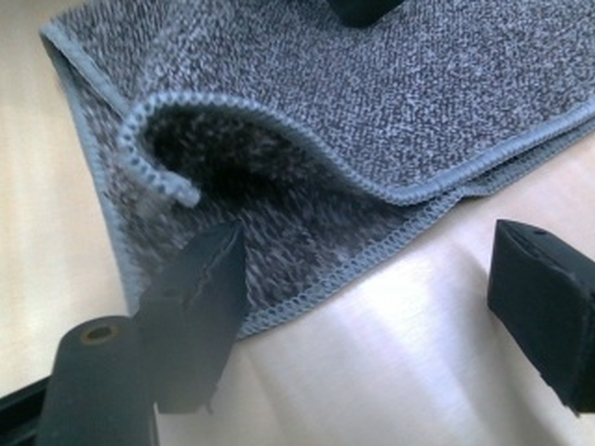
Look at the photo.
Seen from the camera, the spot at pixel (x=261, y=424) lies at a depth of 9 centimeters.
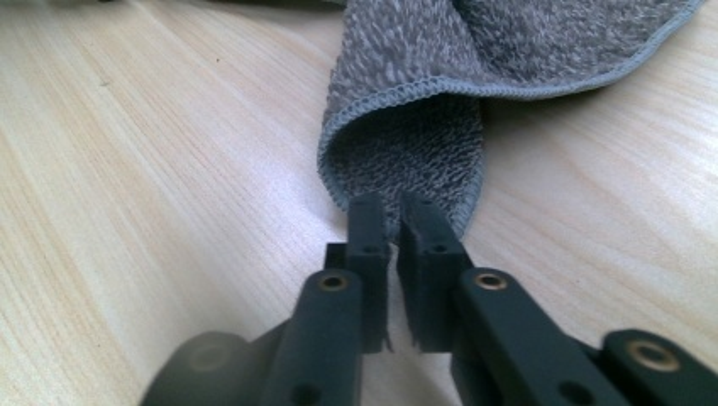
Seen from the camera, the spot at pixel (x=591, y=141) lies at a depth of 14 centimeters.
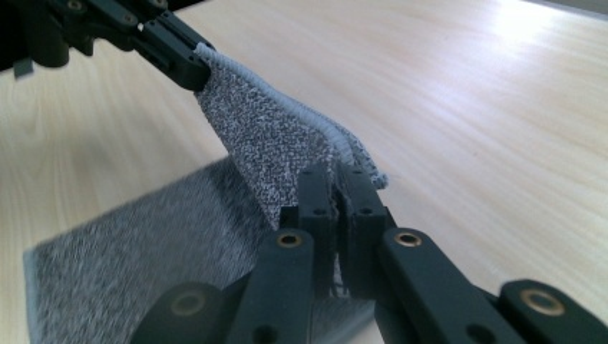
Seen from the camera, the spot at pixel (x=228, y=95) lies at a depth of 16 centimeters.
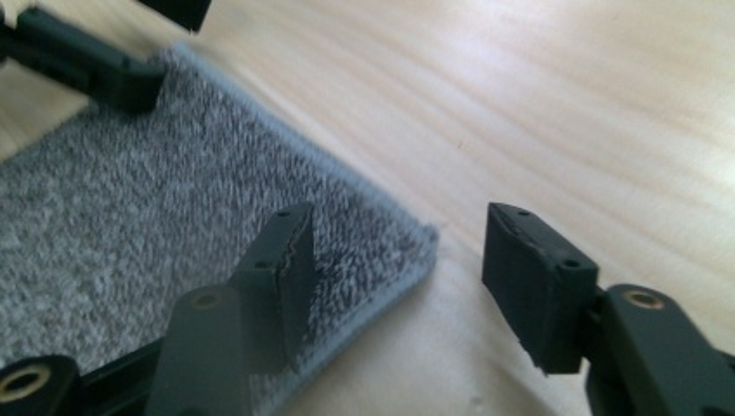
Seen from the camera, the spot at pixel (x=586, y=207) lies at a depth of 12 centimeters.
